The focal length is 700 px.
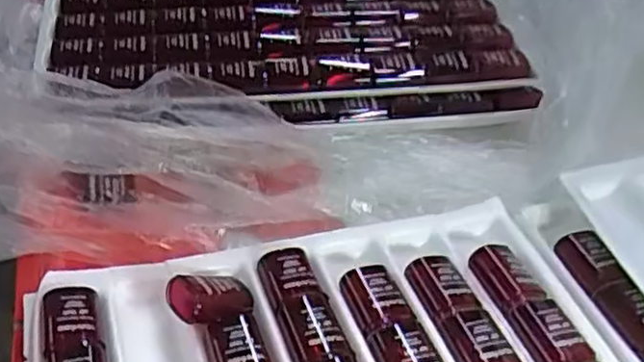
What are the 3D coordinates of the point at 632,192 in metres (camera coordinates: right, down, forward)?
(0.215, 0.009, 0.517)

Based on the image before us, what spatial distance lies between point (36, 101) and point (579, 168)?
0.36 meters

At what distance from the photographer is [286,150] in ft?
1.64

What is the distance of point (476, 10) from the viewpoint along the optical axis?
644 millimetres

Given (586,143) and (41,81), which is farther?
(586,143)

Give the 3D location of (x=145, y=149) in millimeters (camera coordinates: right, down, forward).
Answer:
(-124, -22, 487)

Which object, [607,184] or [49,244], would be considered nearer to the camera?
[49,244]

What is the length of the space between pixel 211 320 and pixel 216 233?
0.298 ft

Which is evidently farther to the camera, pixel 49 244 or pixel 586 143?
pixel 586 143

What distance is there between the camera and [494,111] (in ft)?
1.88

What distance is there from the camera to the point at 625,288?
1.502 ft

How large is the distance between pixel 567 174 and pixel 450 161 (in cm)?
8.0

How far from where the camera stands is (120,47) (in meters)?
0.56

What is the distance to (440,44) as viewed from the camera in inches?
23.44

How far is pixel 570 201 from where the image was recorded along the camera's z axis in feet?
1.69

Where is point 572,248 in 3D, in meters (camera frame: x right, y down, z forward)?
(0.164, 0.046, 0.484)

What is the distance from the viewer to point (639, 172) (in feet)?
1.69

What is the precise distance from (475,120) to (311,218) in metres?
0.17

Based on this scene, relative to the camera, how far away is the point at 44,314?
364 millimetres

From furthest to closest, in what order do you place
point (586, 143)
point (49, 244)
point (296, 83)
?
1. point (296, 83)
2. point (586, 143)
3. point (49, 244)

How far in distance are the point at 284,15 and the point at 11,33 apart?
24.2 centimetres

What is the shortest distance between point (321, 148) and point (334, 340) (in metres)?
0.16

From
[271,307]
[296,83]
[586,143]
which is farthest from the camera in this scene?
[296,83]
